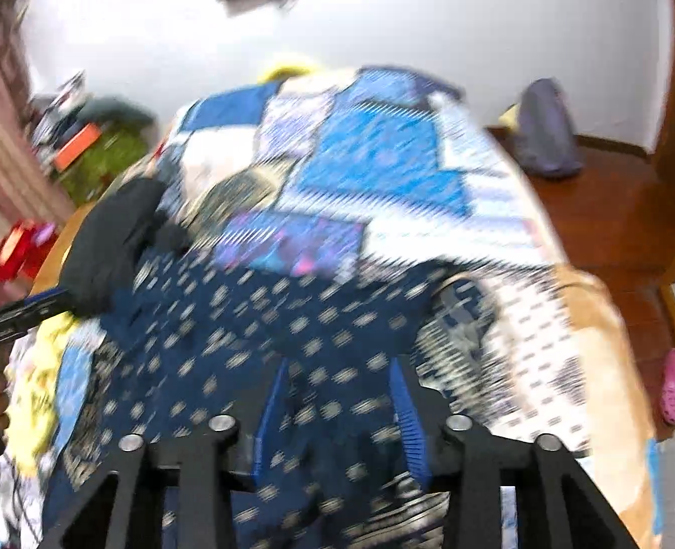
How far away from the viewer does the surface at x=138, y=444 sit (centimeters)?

About 5.9 centimeters

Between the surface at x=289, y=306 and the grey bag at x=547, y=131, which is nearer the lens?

The surface at x=289, y=306

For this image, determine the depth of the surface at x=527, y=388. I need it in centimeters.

About 21.9 centimeters

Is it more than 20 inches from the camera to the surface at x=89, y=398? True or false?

False

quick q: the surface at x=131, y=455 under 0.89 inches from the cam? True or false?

False

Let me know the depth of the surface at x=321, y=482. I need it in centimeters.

About 17.3 centimeters

